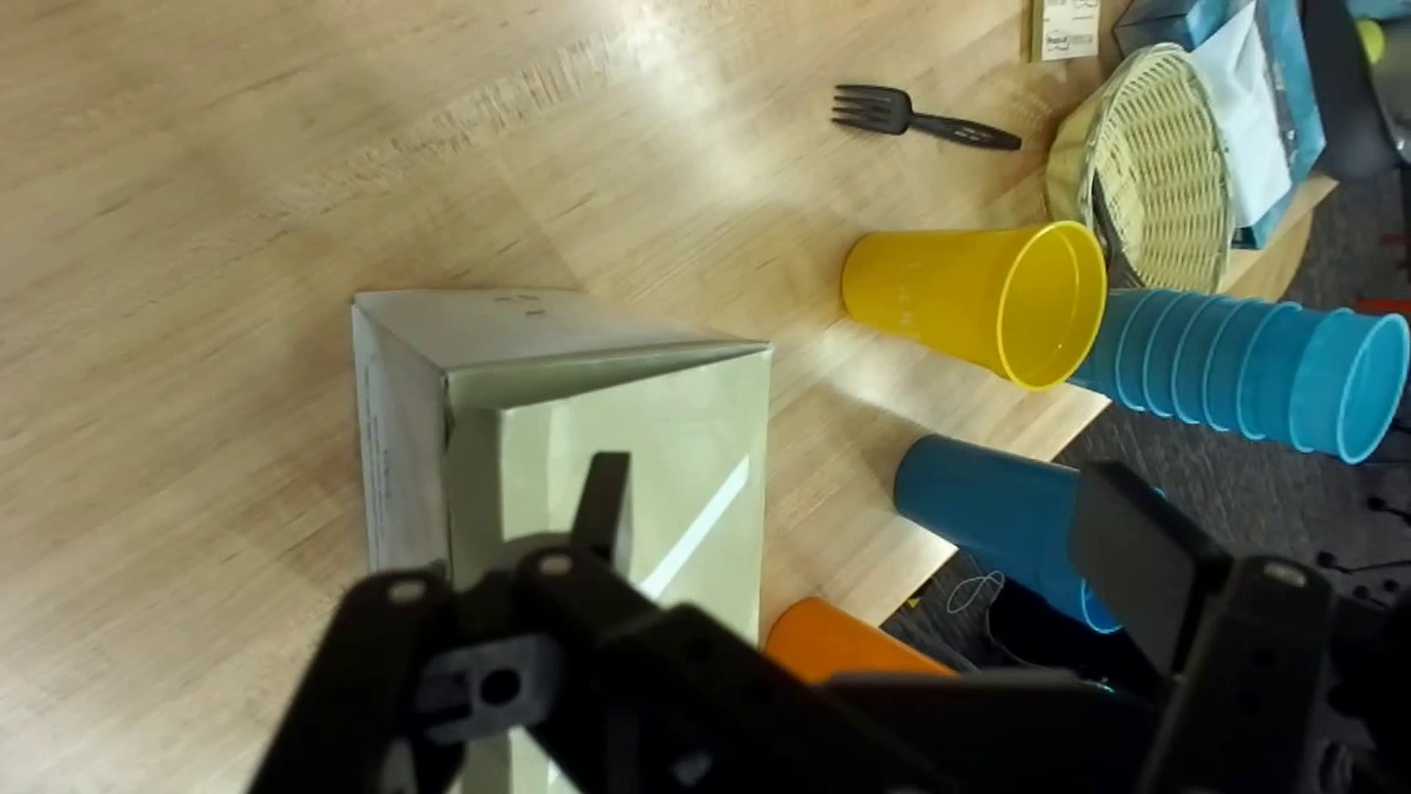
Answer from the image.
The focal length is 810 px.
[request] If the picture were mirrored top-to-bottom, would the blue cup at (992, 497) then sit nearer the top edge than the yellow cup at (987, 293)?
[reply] Yes
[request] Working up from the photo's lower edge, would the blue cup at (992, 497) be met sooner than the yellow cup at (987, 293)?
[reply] Yes
